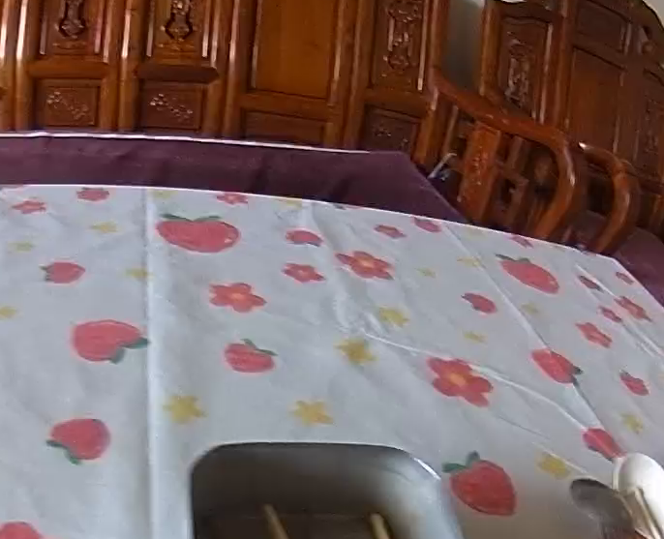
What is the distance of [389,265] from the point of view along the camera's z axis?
59.9 centimetres

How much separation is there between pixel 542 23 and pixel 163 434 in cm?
146.9

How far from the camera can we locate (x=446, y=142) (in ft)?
4.24

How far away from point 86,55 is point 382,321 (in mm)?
977

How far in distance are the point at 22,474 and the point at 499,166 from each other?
0.99 metres

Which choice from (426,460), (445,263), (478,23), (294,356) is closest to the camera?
(426,460)

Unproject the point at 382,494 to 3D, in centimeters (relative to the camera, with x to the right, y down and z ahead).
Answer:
(2.9, 11.4, 29.3)

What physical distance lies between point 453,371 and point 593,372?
173 millimetres

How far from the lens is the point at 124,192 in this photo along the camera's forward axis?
2.039 feet

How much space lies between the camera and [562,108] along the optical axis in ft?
4.81

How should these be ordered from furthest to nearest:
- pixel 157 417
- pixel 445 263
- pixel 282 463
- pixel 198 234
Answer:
pixel 445 263 > pixel 198 234 > pixel 157 417 > pixel 282 463

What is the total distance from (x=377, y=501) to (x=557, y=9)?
1501 millimetres

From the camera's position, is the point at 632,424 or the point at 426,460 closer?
the point at 426,460

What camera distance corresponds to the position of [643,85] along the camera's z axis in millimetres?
1513

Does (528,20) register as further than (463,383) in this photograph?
Yes

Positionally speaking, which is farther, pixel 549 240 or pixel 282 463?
pixel 549 240

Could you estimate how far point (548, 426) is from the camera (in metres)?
0.43

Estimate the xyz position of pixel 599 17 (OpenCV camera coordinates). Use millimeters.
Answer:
(750, -723, 1421)

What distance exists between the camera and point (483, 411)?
42.6cm

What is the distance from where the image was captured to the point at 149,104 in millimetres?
1209

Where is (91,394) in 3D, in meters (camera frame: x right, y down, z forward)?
(-0.148, 0.074, 0.339)

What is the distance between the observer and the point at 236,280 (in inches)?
19.75

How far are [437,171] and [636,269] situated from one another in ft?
1.53
